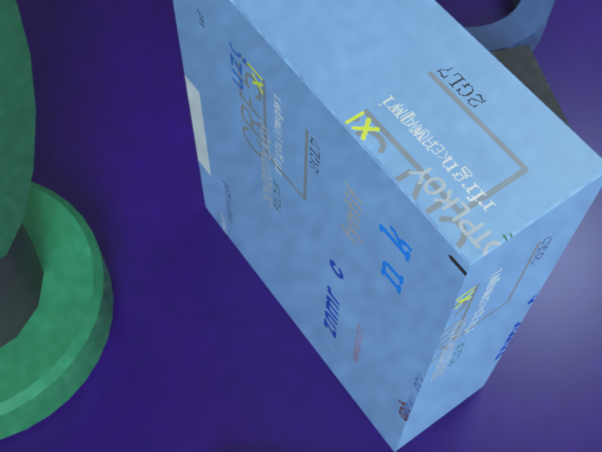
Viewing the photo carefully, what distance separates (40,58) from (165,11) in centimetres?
8.3

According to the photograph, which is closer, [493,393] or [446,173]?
[446,173]

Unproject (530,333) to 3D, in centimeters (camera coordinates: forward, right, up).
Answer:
(44.1, 11.7, -5.5)

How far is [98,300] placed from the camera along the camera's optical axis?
1.350 ft

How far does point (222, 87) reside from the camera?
0.34m

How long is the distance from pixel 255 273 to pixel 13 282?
12.8 cm

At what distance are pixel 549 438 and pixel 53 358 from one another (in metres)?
0.24

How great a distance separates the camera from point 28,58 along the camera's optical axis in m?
0.33

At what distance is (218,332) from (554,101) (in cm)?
20.2

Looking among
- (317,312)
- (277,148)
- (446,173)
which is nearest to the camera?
(446,173)

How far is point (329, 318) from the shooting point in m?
0.38

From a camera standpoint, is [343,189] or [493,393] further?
[493,393]

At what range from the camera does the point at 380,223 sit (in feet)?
0.91

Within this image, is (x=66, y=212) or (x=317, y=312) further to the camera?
(x=66, y=212)

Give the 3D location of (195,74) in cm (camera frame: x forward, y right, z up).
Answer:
(36.3, -4.4, 6.4)

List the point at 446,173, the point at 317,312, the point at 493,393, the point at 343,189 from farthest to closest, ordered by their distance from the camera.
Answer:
the point at 493,393 → the point at 317,312 → the point at 343,189 → the point at 446,173

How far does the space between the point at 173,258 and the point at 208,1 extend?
185 mm

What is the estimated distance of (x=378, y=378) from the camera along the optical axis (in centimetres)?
36.8

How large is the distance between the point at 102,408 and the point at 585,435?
233 mm

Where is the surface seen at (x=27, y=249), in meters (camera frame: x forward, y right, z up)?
(0.389, -0.123, -0.011)

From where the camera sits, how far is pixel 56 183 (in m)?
0.48

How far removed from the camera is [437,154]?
25.8 centimetres

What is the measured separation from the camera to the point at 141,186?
1.577ft
